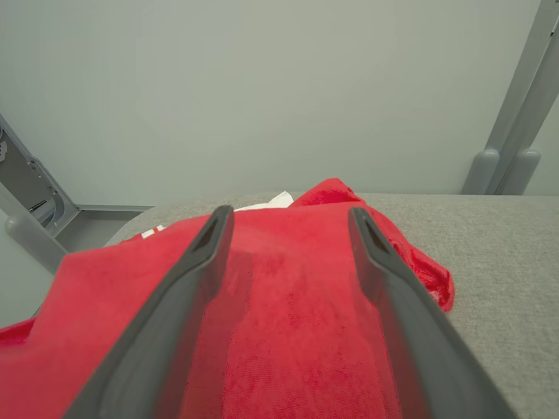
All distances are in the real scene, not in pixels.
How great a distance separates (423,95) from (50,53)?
62.6 centimetres

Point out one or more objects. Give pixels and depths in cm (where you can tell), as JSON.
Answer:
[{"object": "garment", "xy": [287, 326]}, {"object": "pale wall", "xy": [258, 88], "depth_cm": 45.9}]

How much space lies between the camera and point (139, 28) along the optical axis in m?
0.42

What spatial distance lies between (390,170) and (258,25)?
333mm

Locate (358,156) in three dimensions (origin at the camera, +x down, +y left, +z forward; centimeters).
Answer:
(-9.7, -14.6, 51.9)

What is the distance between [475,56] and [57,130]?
0.77m

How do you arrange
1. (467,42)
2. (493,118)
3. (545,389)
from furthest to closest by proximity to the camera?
(493,118) → (467,42) → (545,389)

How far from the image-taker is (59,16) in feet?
1.39

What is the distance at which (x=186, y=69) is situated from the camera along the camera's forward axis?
1.495 feet

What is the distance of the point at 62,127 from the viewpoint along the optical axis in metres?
0.58

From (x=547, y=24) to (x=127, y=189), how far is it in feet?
2.65

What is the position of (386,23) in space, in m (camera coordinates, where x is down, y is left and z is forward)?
(-0.251, -0.145, 0.370)

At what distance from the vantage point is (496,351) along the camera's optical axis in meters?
0.15

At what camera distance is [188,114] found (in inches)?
20.19

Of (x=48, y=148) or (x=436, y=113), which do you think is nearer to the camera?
(x=436, y=113)

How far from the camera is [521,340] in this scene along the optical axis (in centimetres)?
15.0

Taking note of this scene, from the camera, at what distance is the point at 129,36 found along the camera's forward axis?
0.43 meters

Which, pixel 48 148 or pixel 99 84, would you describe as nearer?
pixel 99 84
